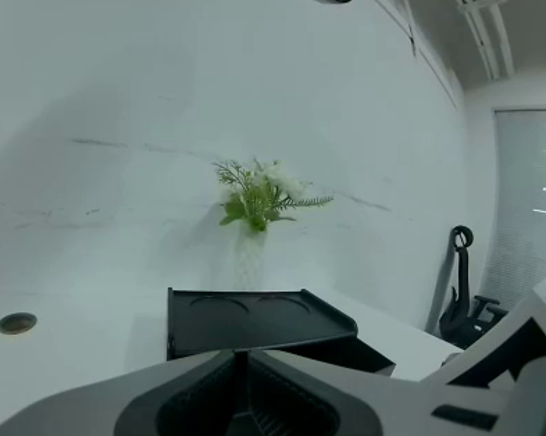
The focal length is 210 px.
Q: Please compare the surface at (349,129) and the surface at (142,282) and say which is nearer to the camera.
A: The surface at (142,282)
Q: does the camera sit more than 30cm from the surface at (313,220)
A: Yes
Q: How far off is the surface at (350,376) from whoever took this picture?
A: 6.4cm
